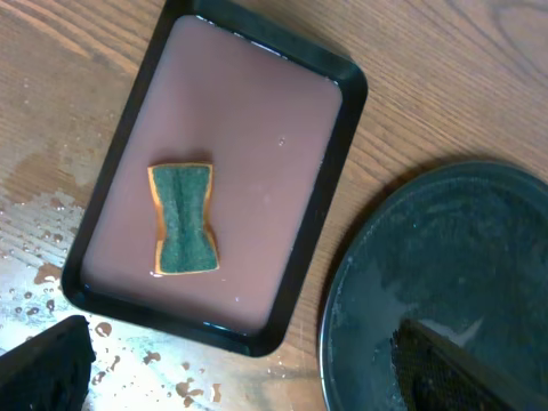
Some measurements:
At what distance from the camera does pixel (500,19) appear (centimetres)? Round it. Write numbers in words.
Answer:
forty-three centimetres
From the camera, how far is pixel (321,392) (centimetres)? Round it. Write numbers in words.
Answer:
thirty-eight centimetres
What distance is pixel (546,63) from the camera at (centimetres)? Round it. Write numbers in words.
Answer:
forty-five centimetres
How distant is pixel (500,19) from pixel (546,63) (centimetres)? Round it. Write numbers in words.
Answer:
eight centimetres
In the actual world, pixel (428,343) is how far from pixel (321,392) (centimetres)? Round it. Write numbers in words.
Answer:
thirty-three centimetres
